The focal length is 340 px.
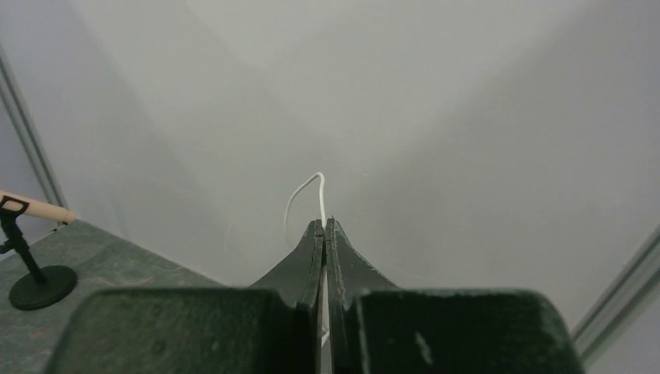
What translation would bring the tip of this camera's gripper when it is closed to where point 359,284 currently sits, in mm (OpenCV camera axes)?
(9, 6, -70)

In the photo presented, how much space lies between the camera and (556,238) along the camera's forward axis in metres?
0.432

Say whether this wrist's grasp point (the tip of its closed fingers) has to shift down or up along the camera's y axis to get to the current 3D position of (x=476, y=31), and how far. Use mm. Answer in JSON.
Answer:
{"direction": "up", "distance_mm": 187}

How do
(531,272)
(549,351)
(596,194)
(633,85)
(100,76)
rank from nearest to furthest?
(549,351) < (633,85) < (596,194) < (531,272) < (100,76)

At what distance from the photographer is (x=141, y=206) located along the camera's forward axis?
31.17 inches

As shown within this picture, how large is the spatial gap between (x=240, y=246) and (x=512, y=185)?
0.524 m

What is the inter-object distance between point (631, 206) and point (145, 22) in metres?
0.718

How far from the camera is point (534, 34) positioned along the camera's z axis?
345mm

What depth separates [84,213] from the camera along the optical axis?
919 millimetres

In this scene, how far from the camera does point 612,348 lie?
0.434 m

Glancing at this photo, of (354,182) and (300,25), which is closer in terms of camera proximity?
(300,25)

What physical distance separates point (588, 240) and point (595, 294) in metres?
0.089

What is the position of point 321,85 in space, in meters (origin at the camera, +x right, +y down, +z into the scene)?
(-0.009, -0.142, 0.468)

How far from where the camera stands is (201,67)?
53.4cm

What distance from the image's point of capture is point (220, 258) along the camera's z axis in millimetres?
758

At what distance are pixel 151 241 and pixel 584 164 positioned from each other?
890mm

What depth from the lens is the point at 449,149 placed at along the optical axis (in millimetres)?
437

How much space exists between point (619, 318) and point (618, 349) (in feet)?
0.128

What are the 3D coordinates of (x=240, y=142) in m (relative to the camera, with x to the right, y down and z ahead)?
(-0.152, -0.076, 0.577)

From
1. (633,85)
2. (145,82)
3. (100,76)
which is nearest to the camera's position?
(633,85)

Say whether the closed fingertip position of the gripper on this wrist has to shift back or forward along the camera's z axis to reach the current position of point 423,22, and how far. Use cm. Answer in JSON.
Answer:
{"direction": "forward", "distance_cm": 23.3}

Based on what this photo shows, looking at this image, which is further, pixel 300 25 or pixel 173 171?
pixel 173 171

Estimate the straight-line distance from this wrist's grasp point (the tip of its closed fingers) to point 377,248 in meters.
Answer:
0.430

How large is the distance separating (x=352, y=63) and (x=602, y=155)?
0.307m

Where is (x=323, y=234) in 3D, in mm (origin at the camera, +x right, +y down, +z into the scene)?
(-2, 17, 124)

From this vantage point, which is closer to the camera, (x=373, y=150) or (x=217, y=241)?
(x=373, y=150)

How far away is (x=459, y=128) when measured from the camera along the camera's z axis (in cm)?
41.9
